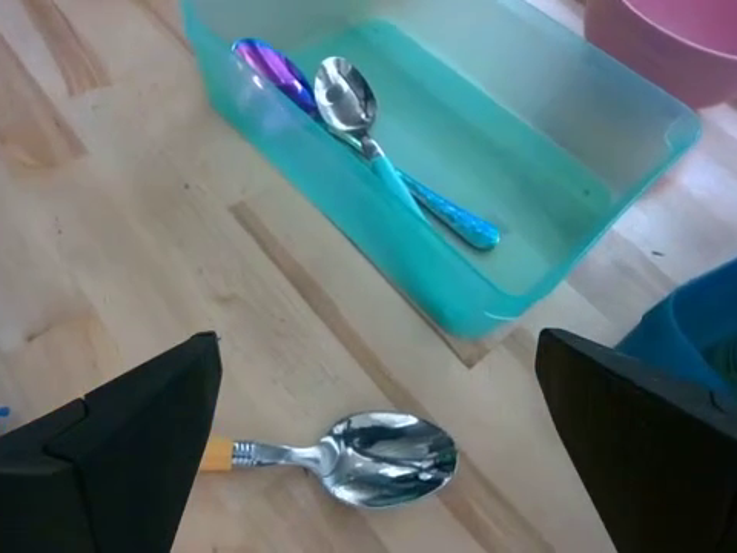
The remaining forward travel before the fingers are even with the orange-handled spoon near x=370, y=450 is 80mm.
Aligning the TCP with the green bin near x=472, y=307 requires a shift to the right.
For the fingertips to be even with the green bin near x=472, y=307, the arm must advance 113mm.
